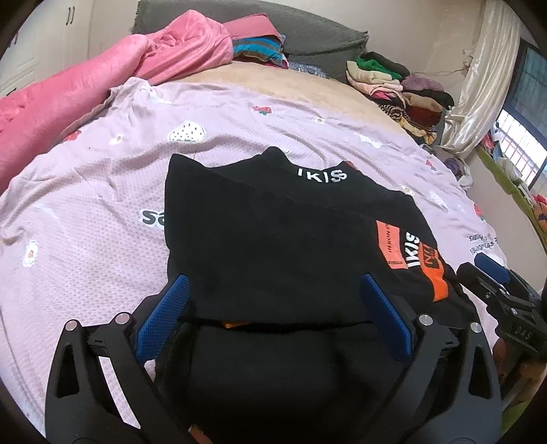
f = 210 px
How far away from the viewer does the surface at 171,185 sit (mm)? Roughly 184 mm from the viewpoint.
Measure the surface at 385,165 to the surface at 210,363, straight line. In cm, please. That's roughly 49.0 cm.
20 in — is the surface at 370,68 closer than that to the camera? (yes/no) no
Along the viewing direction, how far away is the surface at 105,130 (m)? Roughly 0.291 m from the viewpoint.
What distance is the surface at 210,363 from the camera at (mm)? Close to 113 mm.
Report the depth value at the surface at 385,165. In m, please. I'd say 0.430 m.
